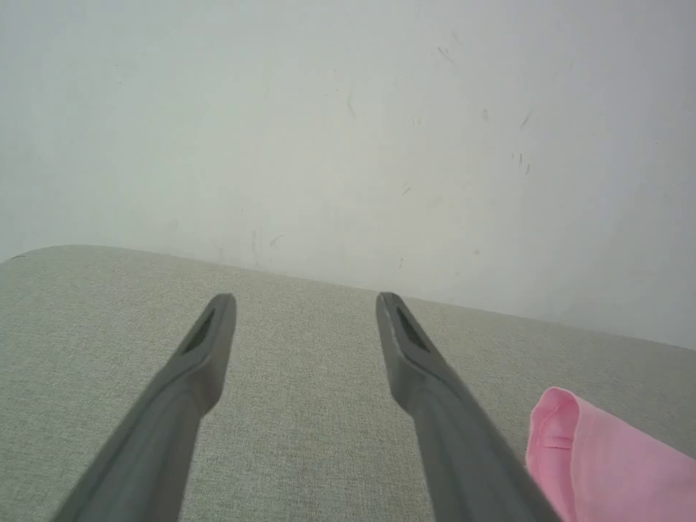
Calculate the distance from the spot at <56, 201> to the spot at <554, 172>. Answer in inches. 33in.
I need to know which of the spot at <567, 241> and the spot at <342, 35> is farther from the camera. The spot at <567, 241>.
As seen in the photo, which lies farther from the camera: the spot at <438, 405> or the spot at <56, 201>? The spot at <56, 201>.
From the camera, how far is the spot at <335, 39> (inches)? 19in.
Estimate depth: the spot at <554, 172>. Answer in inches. 23in.
